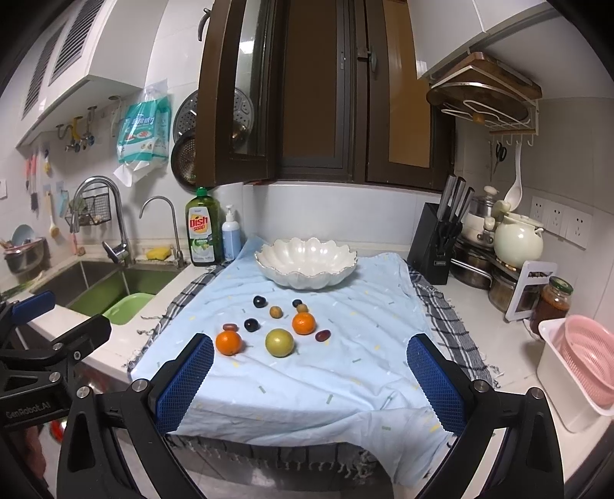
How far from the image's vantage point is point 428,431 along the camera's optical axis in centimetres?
20.2

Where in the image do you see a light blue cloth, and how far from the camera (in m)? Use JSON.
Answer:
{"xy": [307, 384], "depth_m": 0.319}

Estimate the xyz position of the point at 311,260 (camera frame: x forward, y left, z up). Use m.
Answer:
(0.759, -0.002, 0.011)

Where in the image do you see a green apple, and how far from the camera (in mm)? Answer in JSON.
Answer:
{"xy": [279, 342], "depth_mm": 371}

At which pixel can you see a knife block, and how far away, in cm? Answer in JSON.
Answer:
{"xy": [433, 244], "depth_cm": 61.4}

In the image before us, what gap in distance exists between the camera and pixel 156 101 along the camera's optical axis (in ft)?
1.89

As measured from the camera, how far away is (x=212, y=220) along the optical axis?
681 mm

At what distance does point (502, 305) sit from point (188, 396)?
0.72m

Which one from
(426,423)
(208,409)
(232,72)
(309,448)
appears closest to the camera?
(426,423)

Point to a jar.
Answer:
(553, 307)

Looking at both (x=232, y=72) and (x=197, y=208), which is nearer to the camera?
(x=232, y=72)

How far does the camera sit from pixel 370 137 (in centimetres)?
72.5

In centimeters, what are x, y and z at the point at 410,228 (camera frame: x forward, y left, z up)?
(78.5, -35.4, 12.8)

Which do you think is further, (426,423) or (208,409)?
(208,409)

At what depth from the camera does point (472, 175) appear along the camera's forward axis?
674mm

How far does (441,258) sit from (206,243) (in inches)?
28.49

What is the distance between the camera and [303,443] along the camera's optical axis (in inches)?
12.36

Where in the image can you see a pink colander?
(587,361)

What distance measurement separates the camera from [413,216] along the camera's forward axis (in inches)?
30.21

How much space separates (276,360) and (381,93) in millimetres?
878

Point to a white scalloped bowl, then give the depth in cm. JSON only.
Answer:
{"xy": [306, 261], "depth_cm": 75.8}

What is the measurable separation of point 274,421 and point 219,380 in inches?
4.11

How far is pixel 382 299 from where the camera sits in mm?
565
